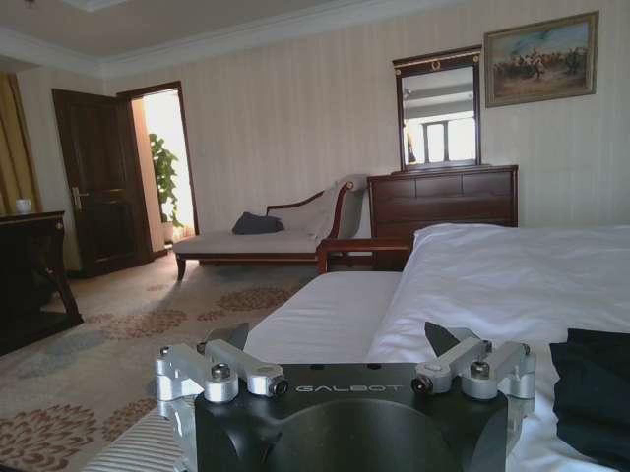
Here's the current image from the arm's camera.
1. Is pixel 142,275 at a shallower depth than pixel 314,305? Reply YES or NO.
NO
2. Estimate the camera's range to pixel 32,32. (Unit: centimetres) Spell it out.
three hundred sixty-two centimetres
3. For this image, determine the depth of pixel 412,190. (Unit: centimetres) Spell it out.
three hundred seventeen centimetres
